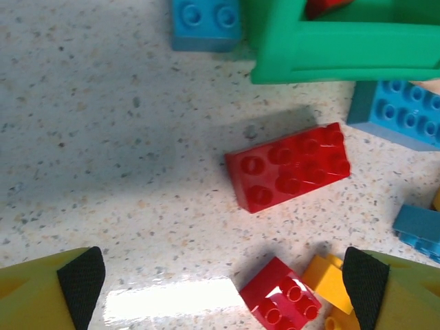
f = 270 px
### Relative to the hand, does the loose brick located at (288, 166) fall on the left or right?
Easy: right.

### Tool frame: the loose brick located at (288, 166)'s up/down offset from the tool axis?
Jog 9 mm up.

### How far forward, along the gripper's axis, is the loose brick located at (288, 166) from the tips of the jaws?
Something like 57 mm.

